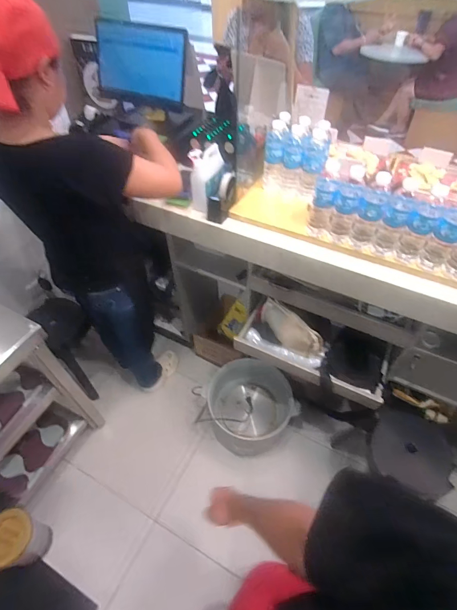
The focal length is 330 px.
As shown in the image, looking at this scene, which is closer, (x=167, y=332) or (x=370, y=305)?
(x=370, y=305)

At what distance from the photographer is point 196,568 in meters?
1.271

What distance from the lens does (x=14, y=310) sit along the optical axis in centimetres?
154.9

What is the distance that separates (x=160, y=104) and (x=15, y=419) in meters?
1.253

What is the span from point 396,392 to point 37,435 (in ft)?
4.741

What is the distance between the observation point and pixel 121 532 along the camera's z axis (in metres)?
1.342

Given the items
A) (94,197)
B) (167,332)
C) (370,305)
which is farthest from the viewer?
(167,332)

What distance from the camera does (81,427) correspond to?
147.5cm

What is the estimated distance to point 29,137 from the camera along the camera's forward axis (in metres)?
0.787

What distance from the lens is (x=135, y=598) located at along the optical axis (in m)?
1.232

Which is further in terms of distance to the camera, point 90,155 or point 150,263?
point 150,263

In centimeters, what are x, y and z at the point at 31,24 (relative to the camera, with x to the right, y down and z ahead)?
(-41.0, -58.2, 68.1)

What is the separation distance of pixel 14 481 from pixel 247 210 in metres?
1.416

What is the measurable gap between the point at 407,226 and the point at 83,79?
1523 mm

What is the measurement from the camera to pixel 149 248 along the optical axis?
1396mm

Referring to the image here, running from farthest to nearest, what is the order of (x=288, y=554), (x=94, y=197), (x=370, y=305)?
(x=94, y=197), (x=370, y=305), (x=288, y=554)

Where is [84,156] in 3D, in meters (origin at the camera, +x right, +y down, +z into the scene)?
(-0.498, -0.514, 1.134)

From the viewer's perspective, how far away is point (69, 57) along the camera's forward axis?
4.622 ft

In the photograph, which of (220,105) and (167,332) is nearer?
(220,105)

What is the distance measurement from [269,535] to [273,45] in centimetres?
168.5

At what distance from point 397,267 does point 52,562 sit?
5.307 feet

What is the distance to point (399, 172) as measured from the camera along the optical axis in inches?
43.19

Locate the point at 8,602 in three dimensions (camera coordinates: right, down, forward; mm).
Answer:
(-883, 1192, 1315)
